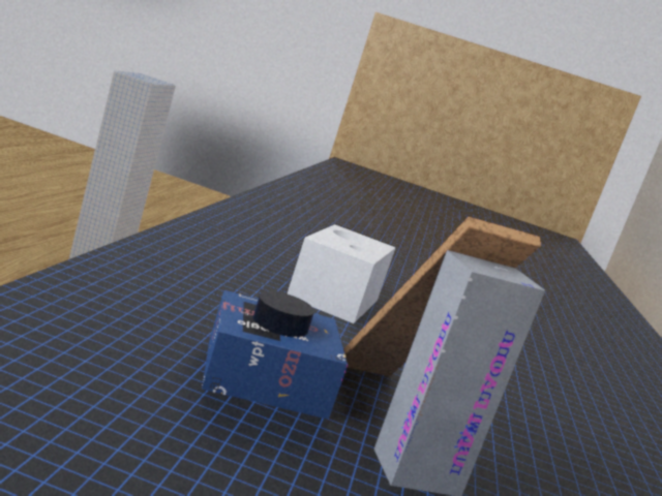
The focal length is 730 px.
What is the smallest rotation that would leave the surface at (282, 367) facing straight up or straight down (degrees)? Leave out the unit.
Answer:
90
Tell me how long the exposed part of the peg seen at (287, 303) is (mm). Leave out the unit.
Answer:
15
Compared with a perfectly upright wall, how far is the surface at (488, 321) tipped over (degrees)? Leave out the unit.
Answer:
0
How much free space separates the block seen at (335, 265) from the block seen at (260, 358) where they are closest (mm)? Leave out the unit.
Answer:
123
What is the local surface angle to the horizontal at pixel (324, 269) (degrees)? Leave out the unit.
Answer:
90
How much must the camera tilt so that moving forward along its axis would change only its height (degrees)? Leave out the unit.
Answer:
77
